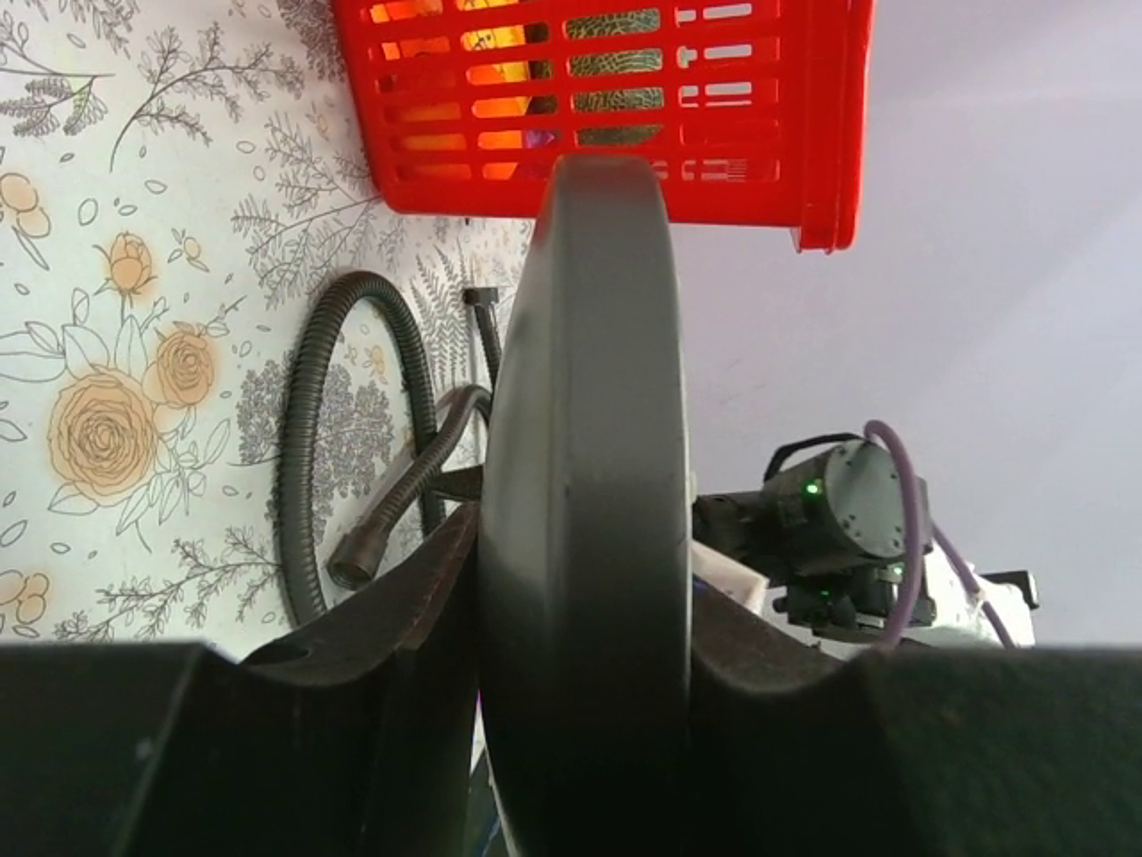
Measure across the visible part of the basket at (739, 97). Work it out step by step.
True span ≈ 24.1 cm
Opposite edges: (361, 124), (862, 124)
Apparent span = 862 - 361 = 501 px
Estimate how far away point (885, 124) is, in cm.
80.0
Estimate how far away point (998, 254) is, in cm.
81.0
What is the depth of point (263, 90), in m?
0.290
